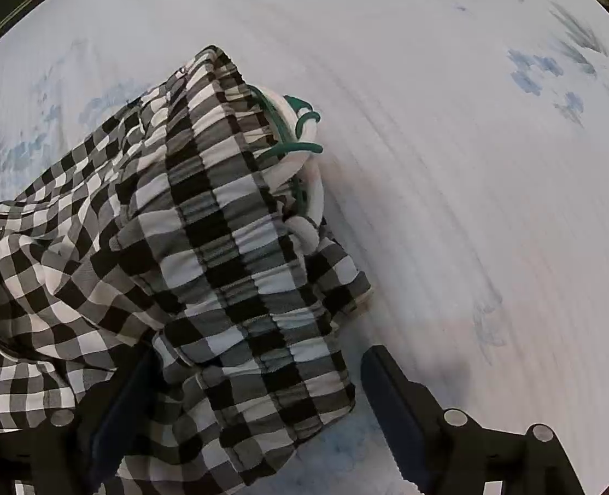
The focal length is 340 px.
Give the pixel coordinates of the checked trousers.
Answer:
(128,261)

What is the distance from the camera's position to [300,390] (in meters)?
0.095

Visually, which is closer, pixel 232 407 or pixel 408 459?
pixel 408 459

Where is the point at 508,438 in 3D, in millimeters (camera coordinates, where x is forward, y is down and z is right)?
(69, 49, 58)

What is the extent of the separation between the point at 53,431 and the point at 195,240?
0.210ft

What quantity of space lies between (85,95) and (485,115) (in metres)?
0.247

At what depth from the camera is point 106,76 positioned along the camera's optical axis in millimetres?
184

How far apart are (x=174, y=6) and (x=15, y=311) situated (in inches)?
9.26

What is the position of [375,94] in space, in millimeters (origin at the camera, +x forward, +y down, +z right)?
(154, -75, 37)

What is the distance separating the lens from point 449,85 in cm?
15.3

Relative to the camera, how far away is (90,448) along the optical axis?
0.185 ft

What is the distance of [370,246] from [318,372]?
0.193ft

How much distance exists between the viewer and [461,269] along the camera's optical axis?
0.129 m

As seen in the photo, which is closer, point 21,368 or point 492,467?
point 492,467

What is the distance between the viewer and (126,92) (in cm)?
17.6

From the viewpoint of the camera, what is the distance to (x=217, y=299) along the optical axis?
9.3cm

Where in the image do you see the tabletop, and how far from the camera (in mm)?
(449, 162), 142 mm

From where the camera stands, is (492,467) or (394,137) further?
(394,137)

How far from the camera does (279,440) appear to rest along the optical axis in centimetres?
9.2
